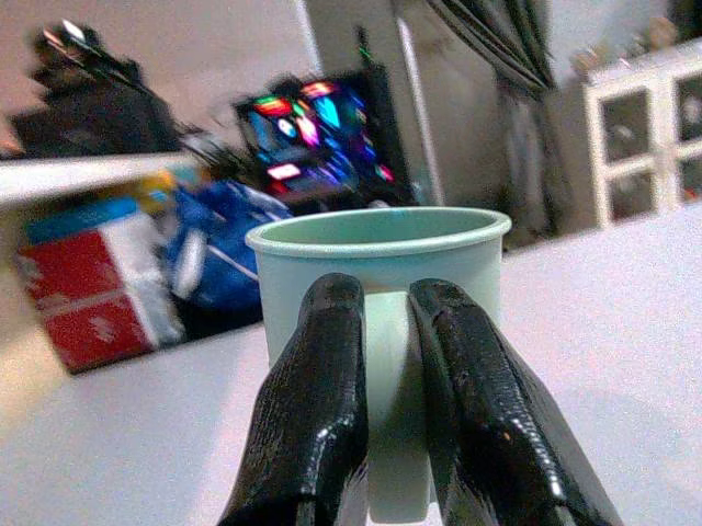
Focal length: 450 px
Measured in 3D, the distance from the spot at 429,305 to the pale green mug @ 380,275 is 33 mm.
The Euclidean distance from the spot at 646,467 to the spot at 370,343 measures 275 mm.
Of the pale green mug @ 380,275 and the spot at 290,362, the camera is closer to the spot at 290,362.
